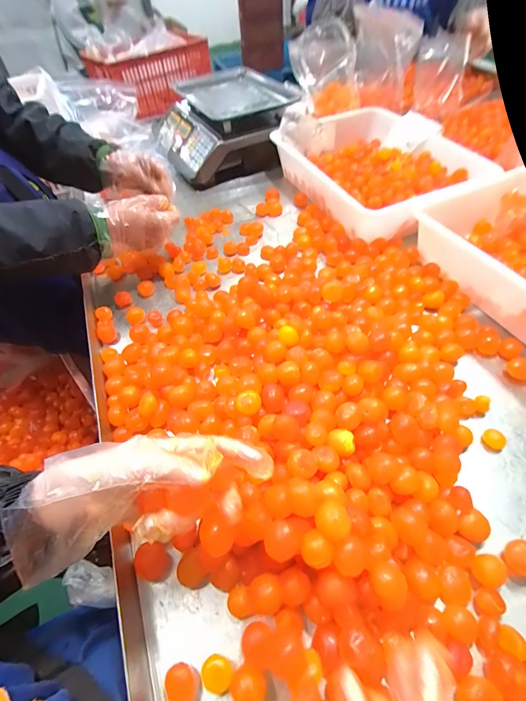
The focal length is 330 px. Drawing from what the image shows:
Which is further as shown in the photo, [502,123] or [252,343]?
[502,123]

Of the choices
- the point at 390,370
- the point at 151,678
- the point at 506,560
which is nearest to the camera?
the point at 151,678

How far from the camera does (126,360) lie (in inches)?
20.42

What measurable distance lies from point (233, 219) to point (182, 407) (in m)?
0.486

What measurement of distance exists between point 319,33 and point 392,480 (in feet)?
3.261

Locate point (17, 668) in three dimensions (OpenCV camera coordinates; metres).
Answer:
(-0.176, 0.228, 0.238)

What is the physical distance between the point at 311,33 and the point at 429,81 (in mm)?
479

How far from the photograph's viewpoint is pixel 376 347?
47.4cm

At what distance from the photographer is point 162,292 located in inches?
24.79

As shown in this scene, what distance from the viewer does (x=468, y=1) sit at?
0.984m

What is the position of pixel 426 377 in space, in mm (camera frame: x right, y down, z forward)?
(219, 36, 446)

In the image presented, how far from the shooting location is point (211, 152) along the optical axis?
30.69 inches

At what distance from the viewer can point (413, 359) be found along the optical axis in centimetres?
46.6

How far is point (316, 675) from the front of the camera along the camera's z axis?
27.4 cm

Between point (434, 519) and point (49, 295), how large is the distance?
71.7cm

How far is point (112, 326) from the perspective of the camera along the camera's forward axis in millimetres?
564

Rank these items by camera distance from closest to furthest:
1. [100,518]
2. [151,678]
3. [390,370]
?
[100,518] → [151,678] → [390,370]

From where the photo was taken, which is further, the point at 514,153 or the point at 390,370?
the point at 514,153

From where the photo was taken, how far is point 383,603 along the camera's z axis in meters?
0.313

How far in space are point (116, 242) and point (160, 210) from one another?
9.8 cm

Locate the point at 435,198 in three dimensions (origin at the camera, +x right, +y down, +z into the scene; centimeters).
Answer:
(29.9, -26.3, 57.5)

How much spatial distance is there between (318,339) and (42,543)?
38.0cm

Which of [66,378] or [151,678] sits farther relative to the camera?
[66,378]
